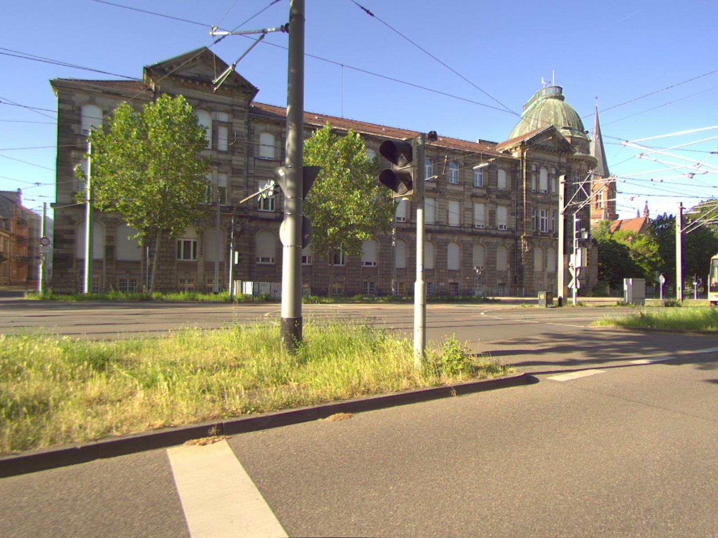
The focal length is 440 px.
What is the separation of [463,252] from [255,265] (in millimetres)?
23315

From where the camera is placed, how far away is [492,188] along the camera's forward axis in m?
51.6

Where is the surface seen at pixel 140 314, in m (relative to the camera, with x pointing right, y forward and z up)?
(-6.61, 13.02, -1.32)

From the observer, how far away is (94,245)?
1296 inches

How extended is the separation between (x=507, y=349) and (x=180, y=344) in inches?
242

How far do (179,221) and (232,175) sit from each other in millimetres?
7831

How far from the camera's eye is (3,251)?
7074cm

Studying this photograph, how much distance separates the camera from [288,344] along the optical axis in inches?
274

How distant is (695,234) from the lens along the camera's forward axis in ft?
252

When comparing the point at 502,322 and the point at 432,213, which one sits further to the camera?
the point at 432,213

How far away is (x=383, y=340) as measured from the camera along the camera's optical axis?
22.9ft

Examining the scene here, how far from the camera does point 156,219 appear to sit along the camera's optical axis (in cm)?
2780

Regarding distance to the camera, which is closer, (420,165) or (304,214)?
(420,165)

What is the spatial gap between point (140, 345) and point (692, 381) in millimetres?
8228

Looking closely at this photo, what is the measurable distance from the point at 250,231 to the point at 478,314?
86.6ft

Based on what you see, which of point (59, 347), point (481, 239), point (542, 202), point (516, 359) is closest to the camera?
point (59, 347)

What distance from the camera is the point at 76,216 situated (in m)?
32.2

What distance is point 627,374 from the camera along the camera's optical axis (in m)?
7.02

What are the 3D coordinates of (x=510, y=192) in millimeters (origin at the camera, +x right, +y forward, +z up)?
(17747, 52857, 8591)

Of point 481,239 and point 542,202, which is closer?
point 481,239

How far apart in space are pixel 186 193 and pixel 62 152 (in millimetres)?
10075

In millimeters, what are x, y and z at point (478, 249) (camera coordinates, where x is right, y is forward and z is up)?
(13490, 50830, 2116)

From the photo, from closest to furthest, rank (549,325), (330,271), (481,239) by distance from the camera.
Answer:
(549,325) < (330,271) < (481,239)
